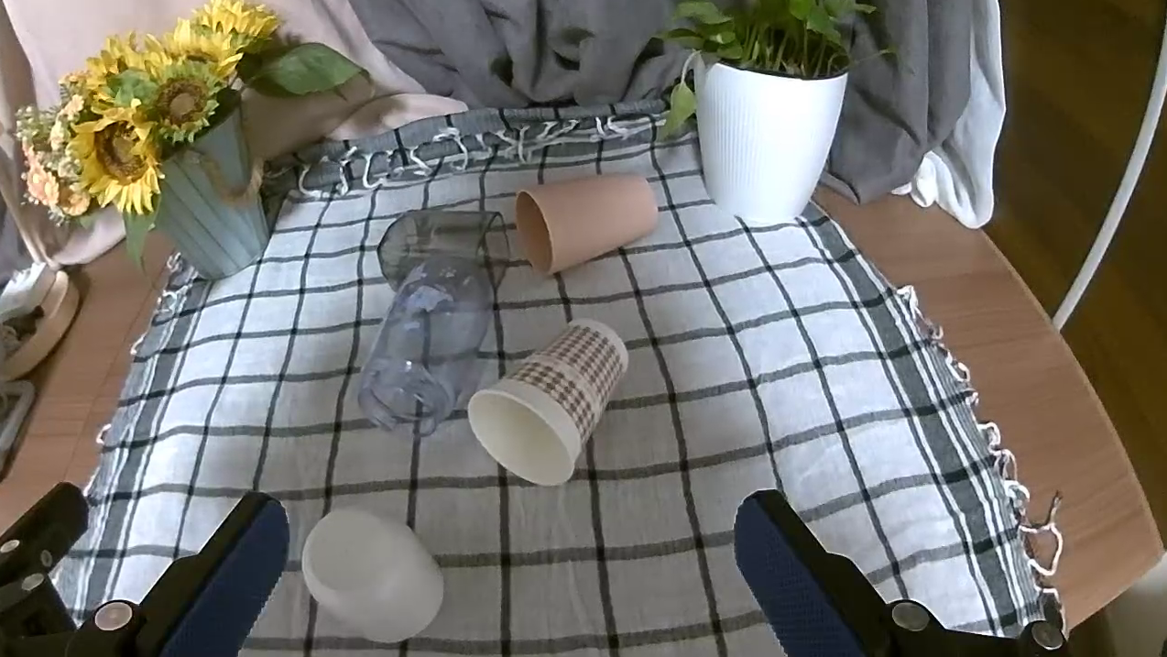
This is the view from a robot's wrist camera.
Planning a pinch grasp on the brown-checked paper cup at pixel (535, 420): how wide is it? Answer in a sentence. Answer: I'd estimate 2.3 inches.
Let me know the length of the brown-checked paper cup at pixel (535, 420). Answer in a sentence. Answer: I'd put the brown-checked paper cup at pixel (535, 420) at 4.1 inches.
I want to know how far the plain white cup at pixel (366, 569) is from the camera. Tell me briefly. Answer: Roughly 10.0 inches.
